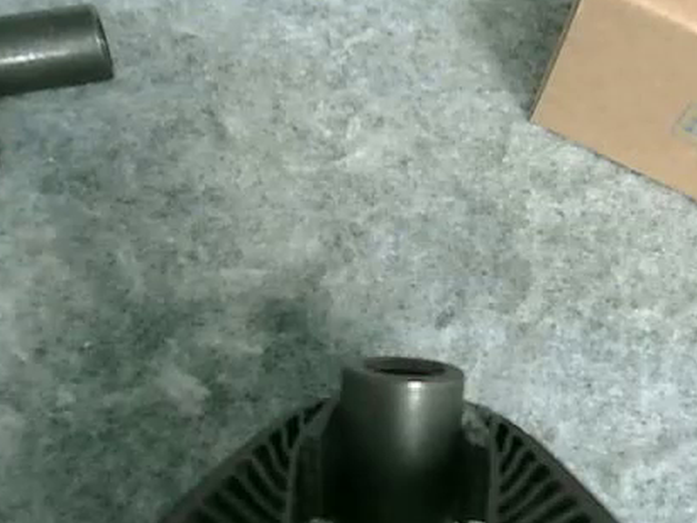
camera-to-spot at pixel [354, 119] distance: 19.7 centimeters
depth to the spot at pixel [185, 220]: 18.3 centimeters
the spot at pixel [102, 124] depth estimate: 19.3 centimeters
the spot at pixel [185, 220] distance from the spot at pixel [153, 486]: 6.0 centimeters
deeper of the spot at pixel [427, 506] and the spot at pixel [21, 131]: the spot at pixel [21, 131]
